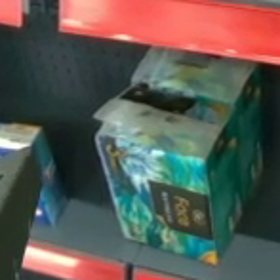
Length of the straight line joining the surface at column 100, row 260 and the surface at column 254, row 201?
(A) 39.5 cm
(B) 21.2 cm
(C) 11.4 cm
B
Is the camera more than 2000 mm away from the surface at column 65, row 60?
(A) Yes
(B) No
B
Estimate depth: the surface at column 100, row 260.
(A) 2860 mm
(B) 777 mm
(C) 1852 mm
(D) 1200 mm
B
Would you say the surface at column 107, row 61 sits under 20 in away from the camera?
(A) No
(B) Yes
A
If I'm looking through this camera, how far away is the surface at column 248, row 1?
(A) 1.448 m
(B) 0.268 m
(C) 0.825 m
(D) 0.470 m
D
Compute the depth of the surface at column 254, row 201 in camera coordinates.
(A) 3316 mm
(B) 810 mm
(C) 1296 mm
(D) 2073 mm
B
